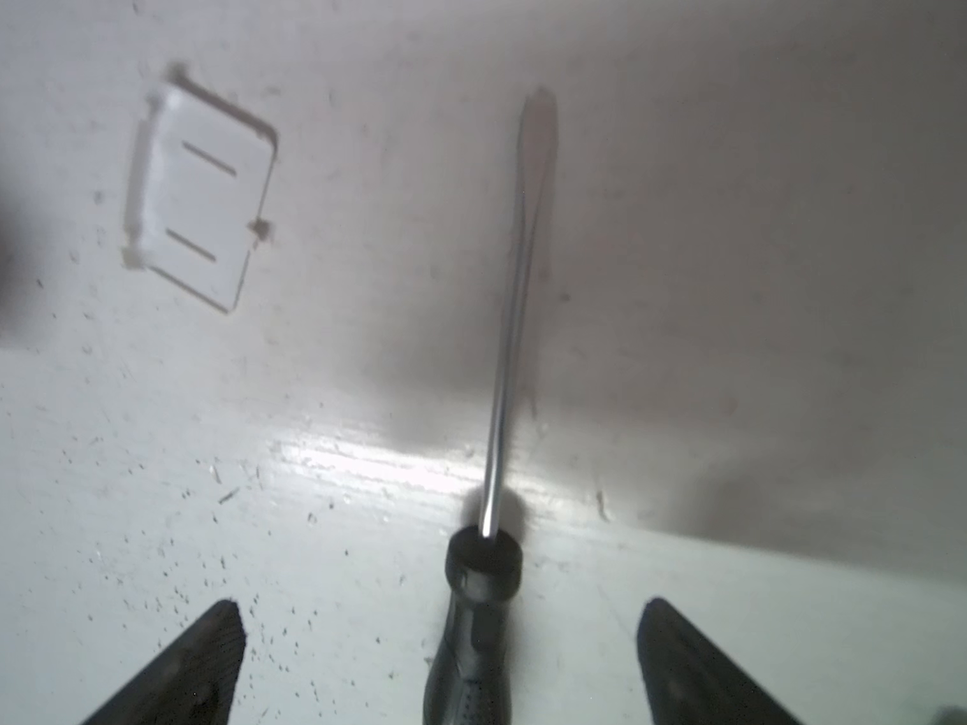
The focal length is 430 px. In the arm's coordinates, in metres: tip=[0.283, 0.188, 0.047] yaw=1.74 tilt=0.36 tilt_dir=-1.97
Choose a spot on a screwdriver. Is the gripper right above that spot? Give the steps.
Screwdriver: pixel (484, 562)
Going straight down, the gripper lands at: (461, 557)
Offset right in the image ~ 0.006 m
Offset up in the image ~ -0.001 m
Image right, in the arm's axes = (cos(yaw), sin(yaw)) = (cos(1.74), sin(1.74)) = (-0.168, 0.986)
Image up, in the arm's axes = (-sin(yaw), cos(yaw)) = (-0.986, -0.168)
Move = offset right * image right + offset up * image up = 0.006 * (-0.168, 0.986) + (-0.001) * (-0.986, -0.168) = (0.000, 0.006) m
Goal = tip + move = (0.283, 0.188) + (0.000, 0.006) = (0.283, 0.194) m
Length of the move = sqrt(0.000**2 + 0.006**2) = 0.006 m
Lined up (within 0.02 m)? 0.006 < 0.02, so yes
